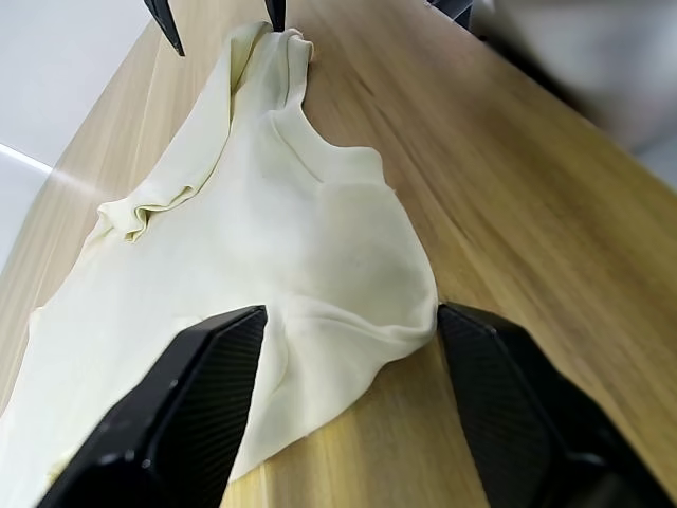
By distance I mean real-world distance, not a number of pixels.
| the point at (x=346, y=101) → the point at (x=369, y=423) length | 18.0 cm |
| the point at (x=519, y=132) vs the point at (x=456, y=467) farther | the point at (x=519, y=132) |
| nearest to cam (the point at (x=346, y=101)|the point at (x=369, y=423)) | the point at (x=369, y=423) |
| the point at (x=388, y=470) depth from viewpoint | 9.6 cm |
| nearest pick (the point at (x=573, y=119), the point at (x=605, y=311)) | the point at (x=605, y=311) |
| dist the point at (x=519, y=132) to the point at (x=388, y=470) | 12.1 cm |
| measured distance the point at (x=573, y=119) to the point at (x=605, y=311) | 6.7 cm |
